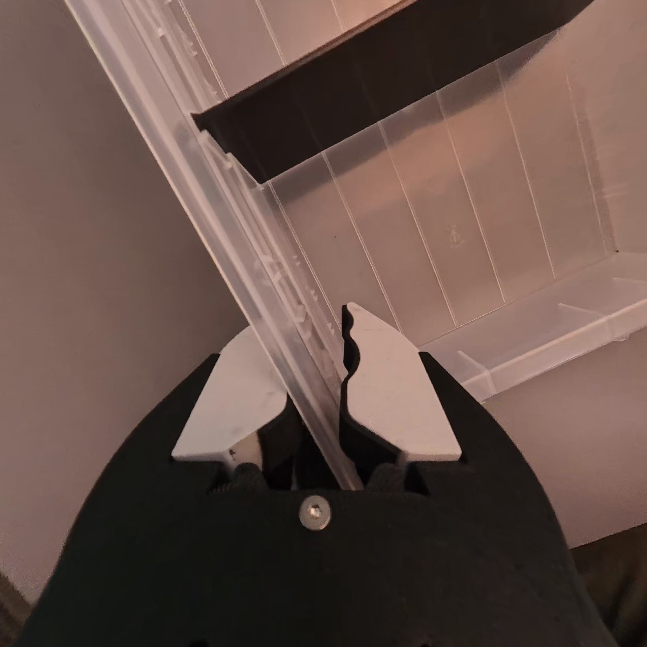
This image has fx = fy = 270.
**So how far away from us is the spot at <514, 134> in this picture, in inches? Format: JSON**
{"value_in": 6.1}

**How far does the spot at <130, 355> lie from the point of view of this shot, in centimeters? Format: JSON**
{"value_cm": 17.2}

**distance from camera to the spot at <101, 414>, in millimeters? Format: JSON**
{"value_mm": 179}

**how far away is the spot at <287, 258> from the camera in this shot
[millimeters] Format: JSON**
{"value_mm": 143}

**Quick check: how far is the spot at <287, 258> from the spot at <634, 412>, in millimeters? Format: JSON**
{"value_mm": 272}

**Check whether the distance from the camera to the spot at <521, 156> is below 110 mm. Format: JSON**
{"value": false}

